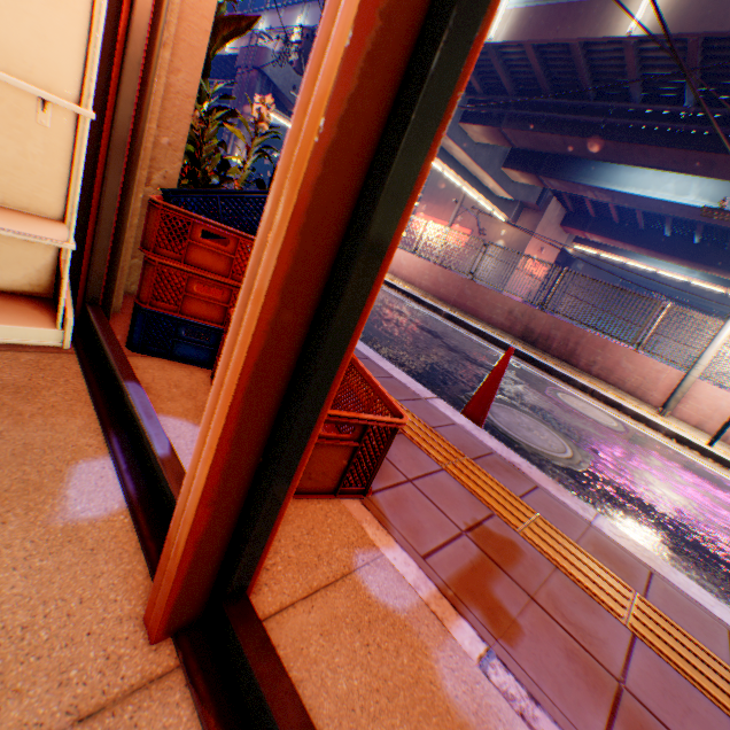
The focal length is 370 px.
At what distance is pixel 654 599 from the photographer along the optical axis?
69.8 inches

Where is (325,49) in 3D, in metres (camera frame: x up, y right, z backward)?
(0.42, -0.05, -0.49)

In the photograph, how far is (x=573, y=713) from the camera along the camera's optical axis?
109 centimetres

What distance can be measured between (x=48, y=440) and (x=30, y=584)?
0.54m

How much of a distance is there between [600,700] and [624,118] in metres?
19.0

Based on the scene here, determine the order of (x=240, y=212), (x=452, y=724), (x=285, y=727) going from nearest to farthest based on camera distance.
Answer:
(x=285, y=727) → (x=452, y=724) → (x=240, y=212)

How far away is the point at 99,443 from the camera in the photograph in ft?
4.25

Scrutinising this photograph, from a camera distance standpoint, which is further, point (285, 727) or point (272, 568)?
point (272, 568)

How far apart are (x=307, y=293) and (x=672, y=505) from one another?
4742mm

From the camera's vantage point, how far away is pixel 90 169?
1.74 meters

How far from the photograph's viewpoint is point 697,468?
5.75 metres

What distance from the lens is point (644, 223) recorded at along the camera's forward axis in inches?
1041

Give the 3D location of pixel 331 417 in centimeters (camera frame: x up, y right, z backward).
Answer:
(-19, -12, -133)

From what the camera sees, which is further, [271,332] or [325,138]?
[271,332]

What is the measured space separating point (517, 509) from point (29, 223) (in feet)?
8.93

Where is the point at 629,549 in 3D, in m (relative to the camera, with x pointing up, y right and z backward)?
(-1.06, 1.52, -2.12)

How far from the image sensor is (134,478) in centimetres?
121

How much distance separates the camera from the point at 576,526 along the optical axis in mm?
2122

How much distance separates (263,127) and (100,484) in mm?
2597

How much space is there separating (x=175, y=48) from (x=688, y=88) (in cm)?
1685

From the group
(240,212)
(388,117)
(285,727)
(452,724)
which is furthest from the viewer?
(240,212)

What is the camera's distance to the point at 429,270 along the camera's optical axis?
13.0m

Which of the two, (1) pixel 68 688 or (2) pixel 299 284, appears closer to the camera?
(2) pixel 299 284
